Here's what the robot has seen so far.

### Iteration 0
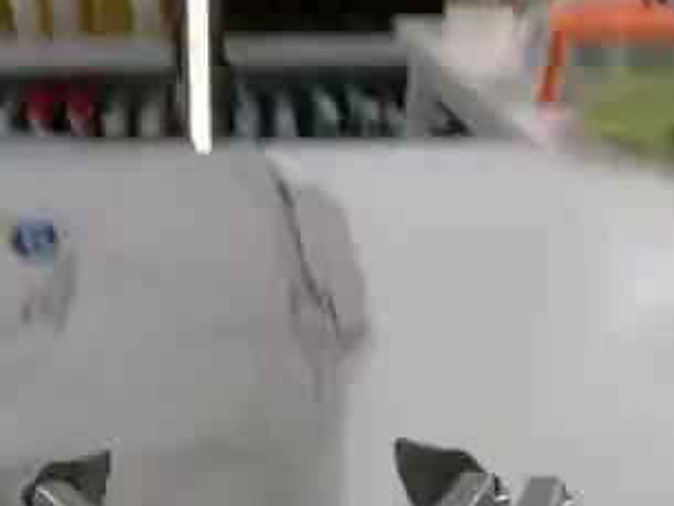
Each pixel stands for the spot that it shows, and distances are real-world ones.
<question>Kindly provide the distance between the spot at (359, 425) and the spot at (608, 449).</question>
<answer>10.2 cm</answer>

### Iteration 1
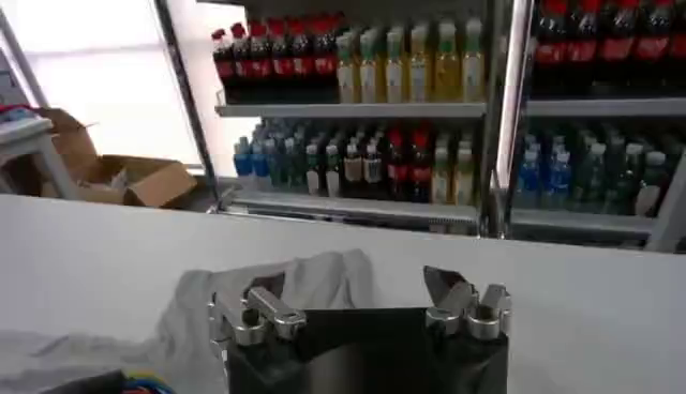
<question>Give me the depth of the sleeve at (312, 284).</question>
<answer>31.3 cm</answer>
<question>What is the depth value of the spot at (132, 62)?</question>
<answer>205.3 cm</answer>
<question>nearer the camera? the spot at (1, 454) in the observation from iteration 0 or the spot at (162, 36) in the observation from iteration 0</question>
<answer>The spot at (1, 454) in the observation from iteration 0</answer>

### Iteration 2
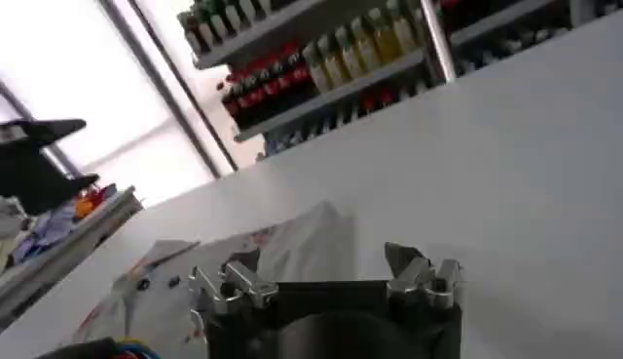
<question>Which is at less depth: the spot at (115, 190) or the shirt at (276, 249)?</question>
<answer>The shirt at (276, 249)</answer>
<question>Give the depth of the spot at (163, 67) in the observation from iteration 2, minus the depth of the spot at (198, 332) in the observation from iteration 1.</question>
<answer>182.8 cm</answer>
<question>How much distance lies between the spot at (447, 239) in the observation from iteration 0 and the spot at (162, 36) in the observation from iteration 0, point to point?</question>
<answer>98.8 cm</answer>
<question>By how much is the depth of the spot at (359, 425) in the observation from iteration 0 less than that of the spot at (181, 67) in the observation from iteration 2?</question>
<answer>176.0 cm</answer>
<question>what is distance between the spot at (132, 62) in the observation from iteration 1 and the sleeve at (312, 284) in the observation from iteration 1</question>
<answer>230.8 cm</answer>
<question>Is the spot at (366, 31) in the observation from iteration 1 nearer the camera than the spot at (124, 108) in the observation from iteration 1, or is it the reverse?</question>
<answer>The spot at (366, 31) in the observation from iteration 1</answer>
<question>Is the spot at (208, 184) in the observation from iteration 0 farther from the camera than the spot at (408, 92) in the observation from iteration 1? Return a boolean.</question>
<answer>False</answer>
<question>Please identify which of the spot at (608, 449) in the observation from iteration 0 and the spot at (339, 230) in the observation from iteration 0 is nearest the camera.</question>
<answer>The spot at (608, 449) in the observation from iteration 0</answer>
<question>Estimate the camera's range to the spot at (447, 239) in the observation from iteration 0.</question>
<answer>42.1 cm</answer>
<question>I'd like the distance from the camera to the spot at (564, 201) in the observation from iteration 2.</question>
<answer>22.7 cm</answer>
